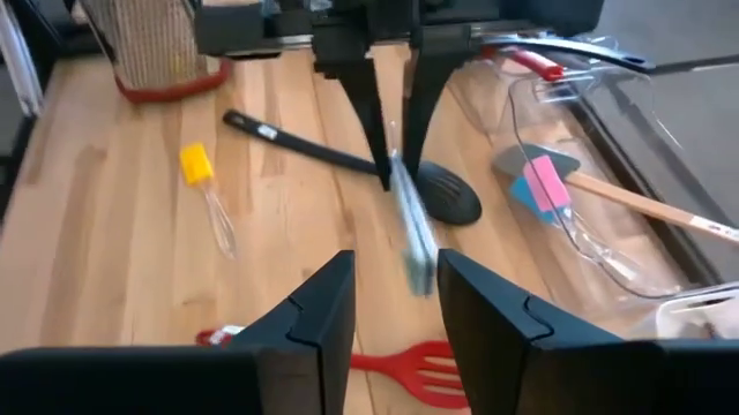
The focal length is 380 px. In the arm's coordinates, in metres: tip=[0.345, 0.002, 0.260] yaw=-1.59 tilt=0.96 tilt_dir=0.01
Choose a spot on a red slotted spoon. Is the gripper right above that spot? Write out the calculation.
Red slotted spoon: at (401, 367)
Spot straight below the gripper: (390, 395)
Error right in the picture ≈ 0.010 m
Error up in the picture ≈ 0.021 m
Picture right, in the arm's axes = (cos(yaw), sin(yaw)) = (cos(-1.59), sin(-1.59)) = (-0.019, -1.000)
Picture up, in the arm's axes = (-sin(yaw), cos(yaw)) = (1.000, -0.019)
Move = error right · picture right + error up · picture up = 0.010 · (-0.019, -1.000) + 0.021 · (1.000, -0.019) = (0.021, -0.010) m
New position = tip + move = (0.345, 0.002) + (0.021, -0.010) = (0.366, -0.008) m
Length of the move = √(0.021² + (-0.010)²) = 0.023 m
Lined up (within 0.02 m)? 0.023 ≥ 0.02, so no
